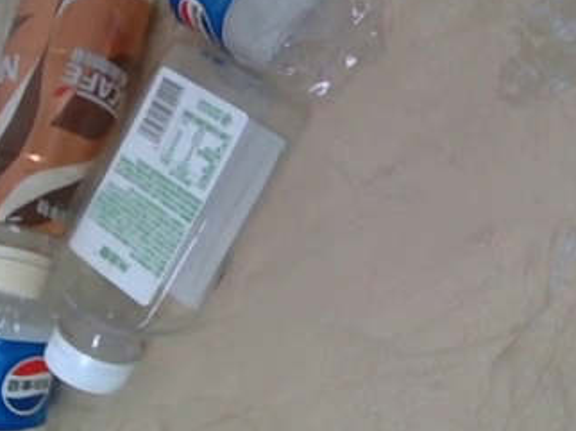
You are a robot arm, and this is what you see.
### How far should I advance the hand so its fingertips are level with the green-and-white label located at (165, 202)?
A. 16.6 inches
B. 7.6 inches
B

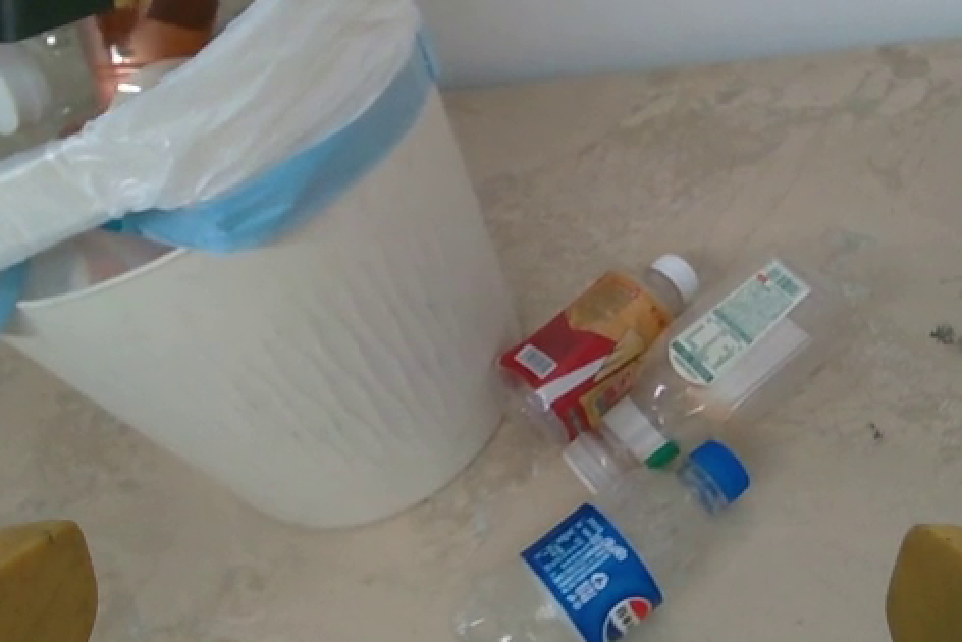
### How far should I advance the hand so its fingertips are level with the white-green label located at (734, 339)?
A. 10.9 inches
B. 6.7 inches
A

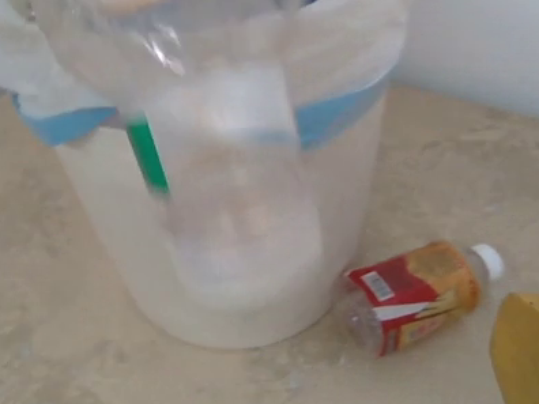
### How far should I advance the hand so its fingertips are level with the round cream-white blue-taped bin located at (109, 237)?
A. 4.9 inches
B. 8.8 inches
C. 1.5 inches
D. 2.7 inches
B

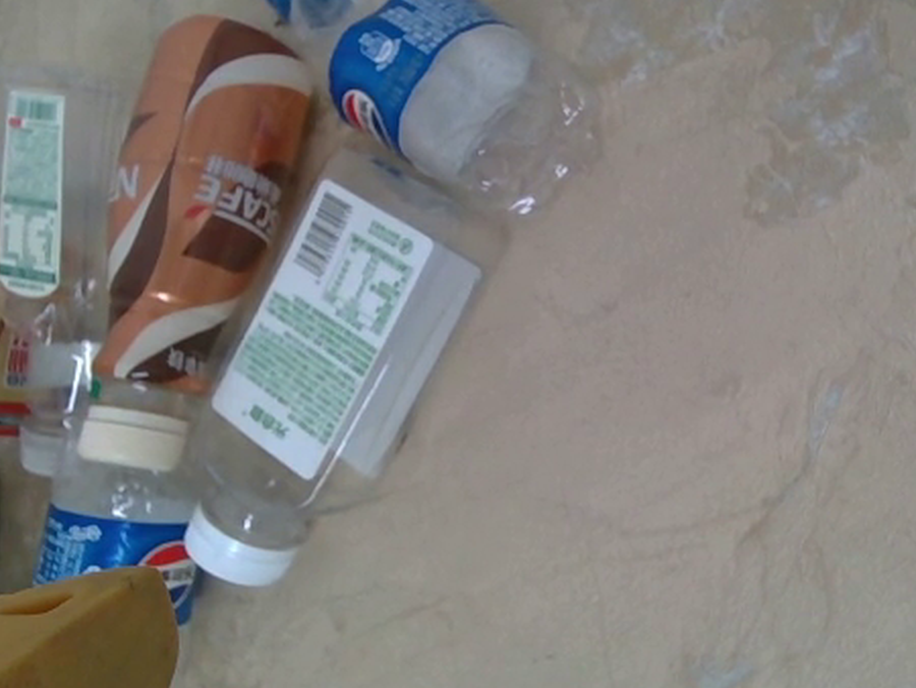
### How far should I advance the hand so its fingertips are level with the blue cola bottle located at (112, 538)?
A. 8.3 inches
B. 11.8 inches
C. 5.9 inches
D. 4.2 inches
C

